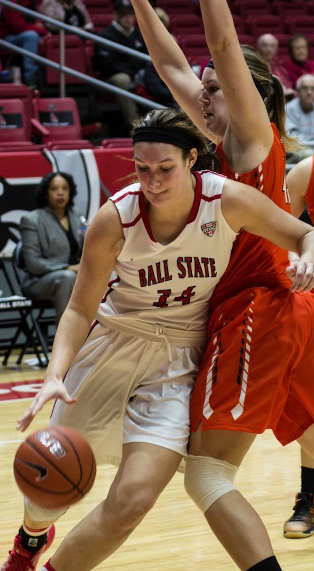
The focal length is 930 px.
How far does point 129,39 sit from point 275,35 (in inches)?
109

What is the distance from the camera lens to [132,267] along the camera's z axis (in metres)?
2.95

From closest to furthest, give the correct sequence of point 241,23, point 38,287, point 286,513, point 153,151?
point 153,151 < point 286,513 < point 38,287 < point 241,23

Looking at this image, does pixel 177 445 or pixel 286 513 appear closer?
pixel 177 445

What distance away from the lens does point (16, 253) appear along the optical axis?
330 inches

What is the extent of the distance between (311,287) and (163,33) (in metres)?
1.38

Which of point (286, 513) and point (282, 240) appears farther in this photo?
point (286, 513)

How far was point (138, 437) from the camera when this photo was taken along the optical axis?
2903 mm

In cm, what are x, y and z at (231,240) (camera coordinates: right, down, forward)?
(24, -14, 294)

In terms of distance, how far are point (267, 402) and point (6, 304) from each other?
18.2 ft

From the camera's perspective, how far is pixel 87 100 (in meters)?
11.0

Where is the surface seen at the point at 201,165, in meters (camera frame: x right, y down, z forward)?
(0.15, -0.40, 3.11)

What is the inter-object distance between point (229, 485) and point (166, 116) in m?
1.14

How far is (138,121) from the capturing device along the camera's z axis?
299 cm

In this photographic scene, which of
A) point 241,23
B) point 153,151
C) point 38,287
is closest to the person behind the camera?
point 153,151

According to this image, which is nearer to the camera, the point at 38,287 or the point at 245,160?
the point at 245,160

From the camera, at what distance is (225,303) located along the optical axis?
118 inches

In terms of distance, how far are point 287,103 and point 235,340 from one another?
8.36 m

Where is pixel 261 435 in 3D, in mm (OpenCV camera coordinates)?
(673, 970, 6019)

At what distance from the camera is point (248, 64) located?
3.20 m

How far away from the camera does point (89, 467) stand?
268 cm

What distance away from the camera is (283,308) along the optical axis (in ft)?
9.62

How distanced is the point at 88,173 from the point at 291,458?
14.1 ft
